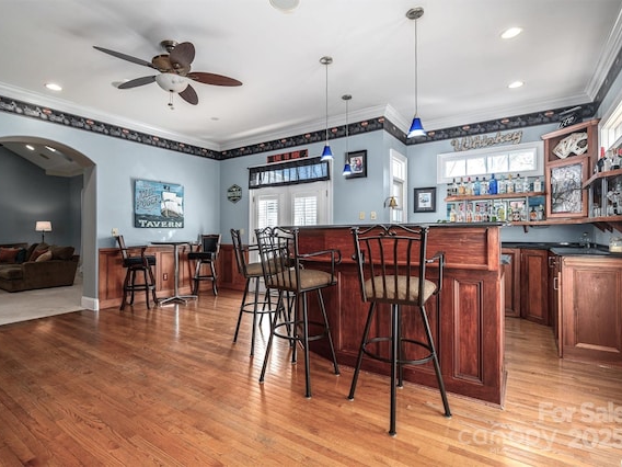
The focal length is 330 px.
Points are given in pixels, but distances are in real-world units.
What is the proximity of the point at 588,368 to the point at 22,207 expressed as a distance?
12304 millimetres

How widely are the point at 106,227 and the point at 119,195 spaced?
21.7 inches

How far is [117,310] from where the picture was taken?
15.8 ft

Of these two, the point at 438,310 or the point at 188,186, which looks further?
the point at 188,186

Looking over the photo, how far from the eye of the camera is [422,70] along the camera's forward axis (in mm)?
3762

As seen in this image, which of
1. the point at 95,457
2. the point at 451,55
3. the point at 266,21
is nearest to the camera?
the point at 95,457

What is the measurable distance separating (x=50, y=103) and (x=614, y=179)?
6.76 meters

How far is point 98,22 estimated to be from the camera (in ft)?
9.25

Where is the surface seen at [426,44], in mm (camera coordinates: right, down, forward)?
(1110, -1822, 3225)

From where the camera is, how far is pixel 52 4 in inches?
102

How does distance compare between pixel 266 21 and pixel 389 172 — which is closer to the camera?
pixel 266 21

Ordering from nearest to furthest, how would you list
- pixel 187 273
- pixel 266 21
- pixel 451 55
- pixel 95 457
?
1. pixel 95 457
2. pixel 266 21
3. pixel 451 55
4. pixel 187 273

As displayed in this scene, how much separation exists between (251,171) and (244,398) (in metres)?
4.81

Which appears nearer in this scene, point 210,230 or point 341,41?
point 341,41

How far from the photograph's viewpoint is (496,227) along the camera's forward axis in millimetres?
2121

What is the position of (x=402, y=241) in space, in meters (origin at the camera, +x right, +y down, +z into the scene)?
(0.67, 0.06, 2.45)

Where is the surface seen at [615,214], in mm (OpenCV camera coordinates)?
(2879, -183, 3219)

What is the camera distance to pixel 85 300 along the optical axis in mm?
4989

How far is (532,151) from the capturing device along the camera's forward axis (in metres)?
4.76

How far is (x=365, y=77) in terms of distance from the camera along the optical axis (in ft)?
12.8

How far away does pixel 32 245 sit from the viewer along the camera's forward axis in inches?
335

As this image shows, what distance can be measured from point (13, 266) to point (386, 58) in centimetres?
796

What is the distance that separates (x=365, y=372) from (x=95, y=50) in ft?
13.0
